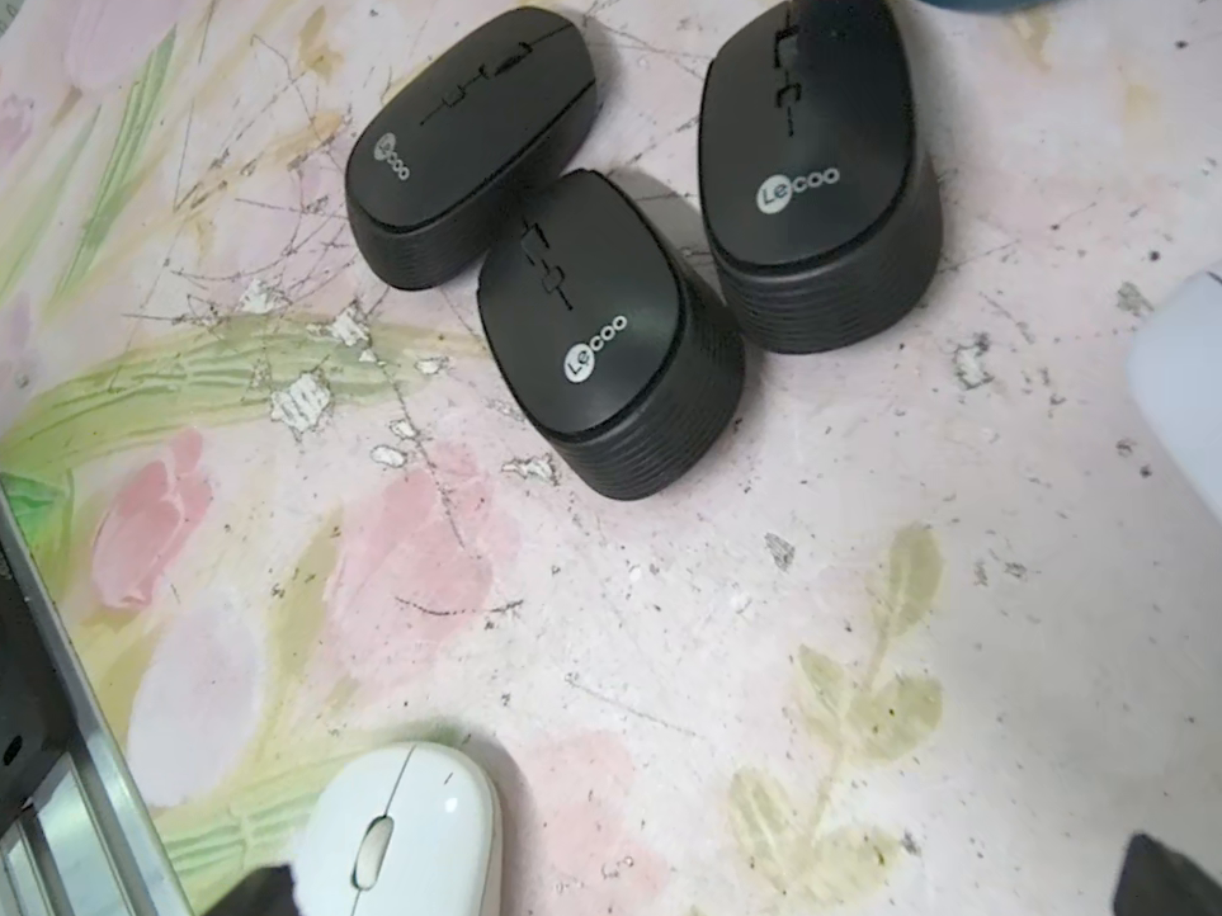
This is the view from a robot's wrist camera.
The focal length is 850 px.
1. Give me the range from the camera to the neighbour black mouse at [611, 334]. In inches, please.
8.5 inches
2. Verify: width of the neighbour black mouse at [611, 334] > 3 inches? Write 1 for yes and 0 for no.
0
